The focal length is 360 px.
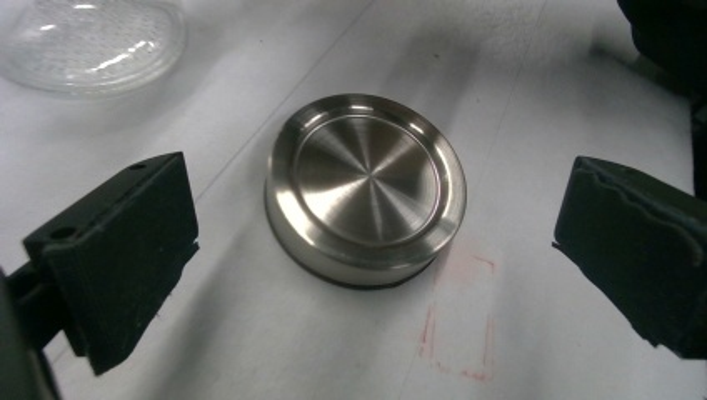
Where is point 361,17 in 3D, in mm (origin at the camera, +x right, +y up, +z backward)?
(4, 99, -195)

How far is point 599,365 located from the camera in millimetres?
132

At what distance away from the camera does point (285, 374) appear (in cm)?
10.9

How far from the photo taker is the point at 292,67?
0.168 m

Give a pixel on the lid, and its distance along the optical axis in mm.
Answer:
[364, 190], 125 mm

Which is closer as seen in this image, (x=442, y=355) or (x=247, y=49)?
(x=442, y=355)

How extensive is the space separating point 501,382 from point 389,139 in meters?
0.094

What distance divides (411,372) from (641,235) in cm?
7.9

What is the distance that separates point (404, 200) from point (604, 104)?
0.530 ft

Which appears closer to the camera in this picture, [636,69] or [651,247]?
[651,247]

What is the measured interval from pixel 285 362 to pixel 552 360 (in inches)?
3.72

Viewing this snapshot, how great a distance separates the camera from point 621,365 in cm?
13.4

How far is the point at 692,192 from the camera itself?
0.188 m

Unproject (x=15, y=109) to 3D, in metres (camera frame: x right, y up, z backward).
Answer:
(-0.122, 0.033, -0.130)

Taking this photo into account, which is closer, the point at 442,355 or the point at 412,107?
the point at 442,355

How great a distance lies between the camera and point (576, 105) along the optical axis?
0.659 feet

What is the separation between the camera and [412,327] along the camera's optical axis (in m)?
0.124

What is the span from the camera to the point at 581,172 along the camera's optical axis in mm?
78
